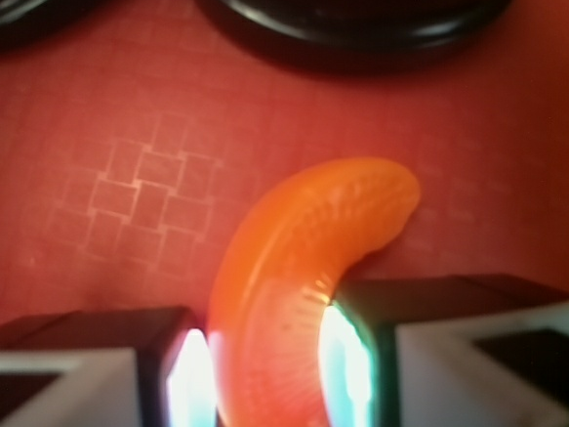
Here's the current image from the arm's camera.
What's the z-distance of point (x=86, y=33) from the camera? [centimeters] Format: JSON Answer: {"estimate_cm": 8.4}
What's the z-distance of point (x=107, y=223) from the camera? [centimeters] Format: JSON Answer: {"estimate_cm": 7.7}
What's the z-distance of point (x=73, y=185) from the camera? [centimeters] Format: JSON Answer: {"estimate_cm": 7.8}
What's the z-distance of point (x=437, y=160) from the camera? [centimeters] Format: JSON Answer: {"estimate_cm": 8.3}
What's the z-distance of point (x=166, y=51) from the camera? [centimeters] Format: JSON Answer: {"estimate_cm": 8.4}
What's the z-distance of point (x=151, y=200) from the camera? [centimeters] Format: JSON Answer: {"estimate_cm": 7.9}
